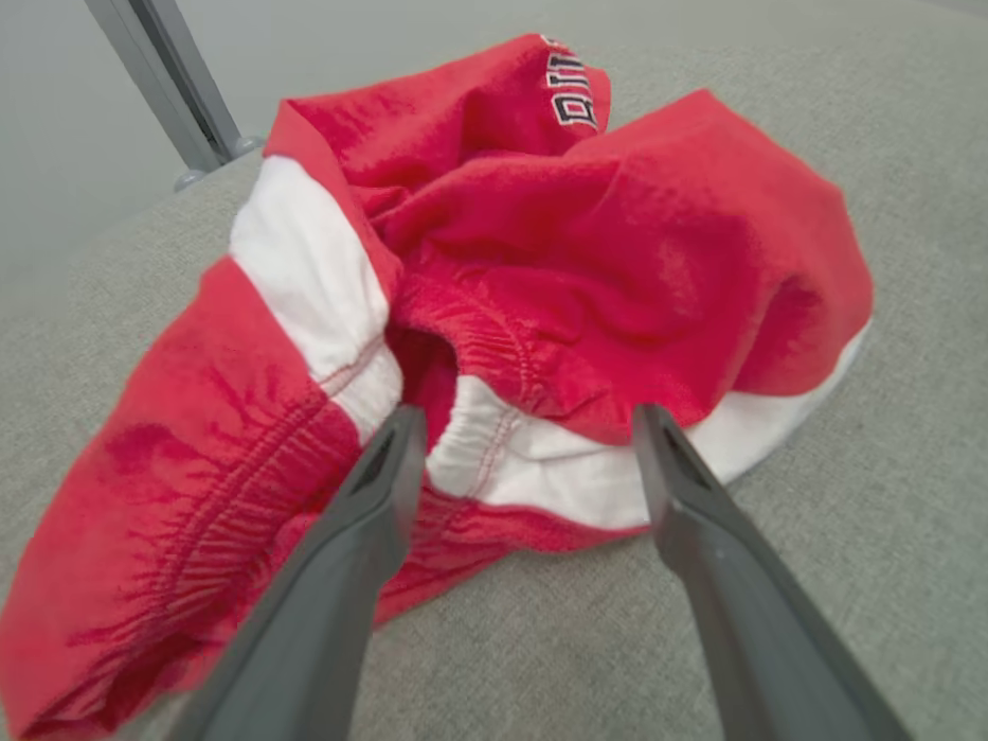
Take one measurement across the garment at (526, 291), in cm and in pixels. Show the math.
Real span ≈ 17.2 cm
Edge pixels: (74, 464), (823, 178)
Span in the image = √((823 - 74)² + (464 - 178)²) = 802 px
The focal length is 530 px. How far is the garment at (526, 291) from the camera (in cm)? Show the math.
Distance from the camera = focal length · real span / span in the image = 530 · 17.2 / 802 = 11.4 cm
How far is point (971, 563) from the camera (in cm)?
13.9
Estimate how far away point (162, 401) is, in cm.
10.5
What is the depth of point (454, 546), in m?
0.123
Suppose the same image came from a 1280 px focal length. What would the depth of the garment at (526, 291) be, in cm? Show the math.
Distance from the camera = focal length · real span / span in the image = 1280 · 17.2 / 802 = 27.5 cm
